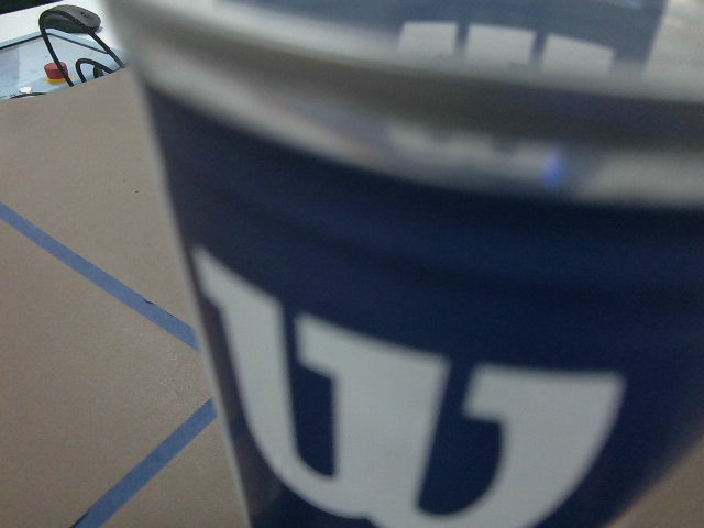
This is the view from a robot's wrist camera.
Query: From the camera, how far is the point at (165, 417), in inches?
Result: ~9.6 inches
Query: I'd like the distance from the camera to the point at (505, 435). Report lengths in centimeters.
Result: ~13.9 centimeters
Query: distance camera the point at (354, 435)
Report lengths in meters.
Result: ~0.137 meters
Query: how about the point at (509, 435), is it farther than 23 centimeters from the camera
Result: no
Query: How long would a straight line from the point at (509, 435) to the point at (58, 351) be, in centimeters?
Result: ~24.0 centimeters
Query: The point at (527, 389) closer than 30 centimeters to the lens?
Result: yes
